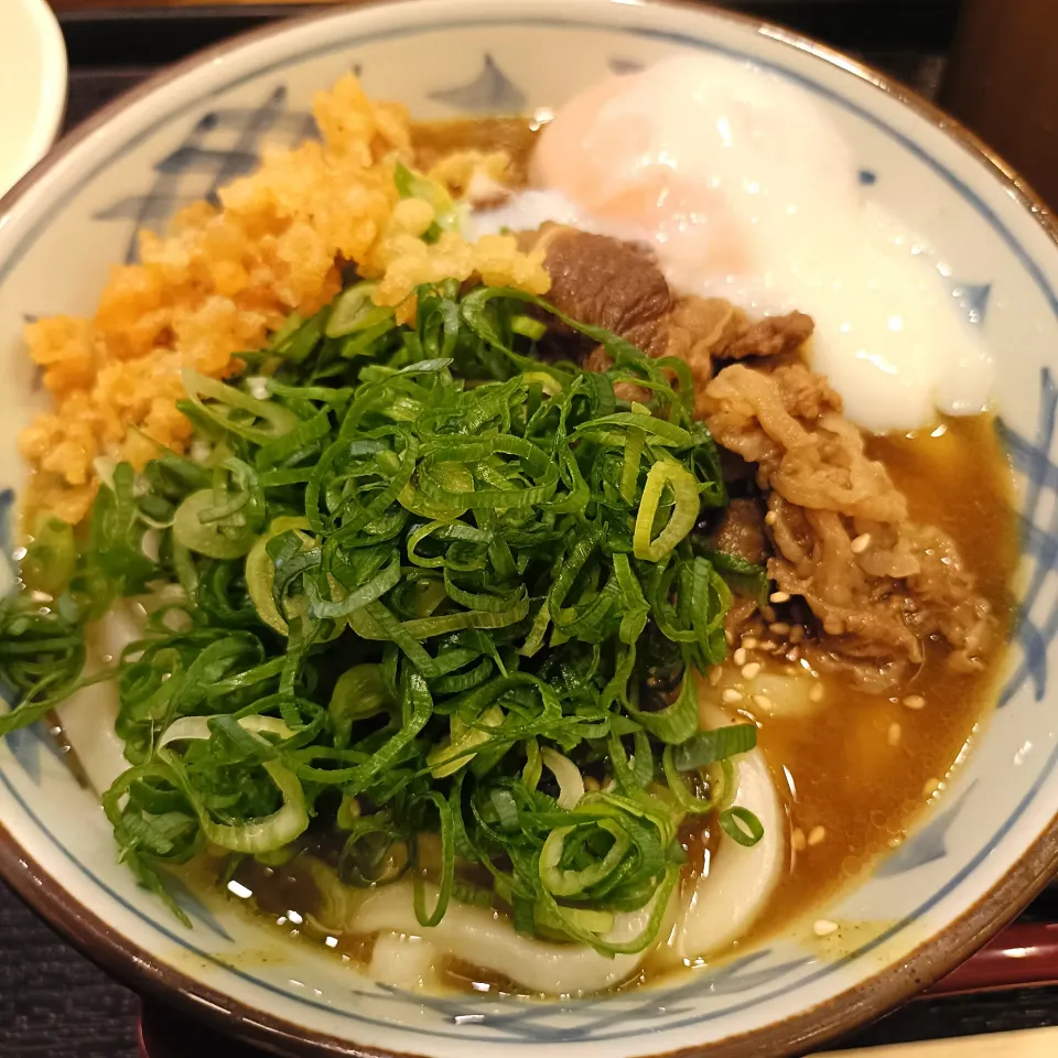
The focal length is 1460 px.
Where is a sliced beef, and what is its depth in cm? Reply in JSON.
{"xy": [844, 528], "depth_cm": 22.6}
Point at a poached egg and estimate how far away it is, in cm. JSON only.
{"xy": [762, 226], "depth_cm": 25.2}
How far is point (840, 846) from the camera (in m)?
0.213
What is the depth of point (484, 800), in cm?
20.0
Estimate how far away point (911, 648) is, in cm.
22.4
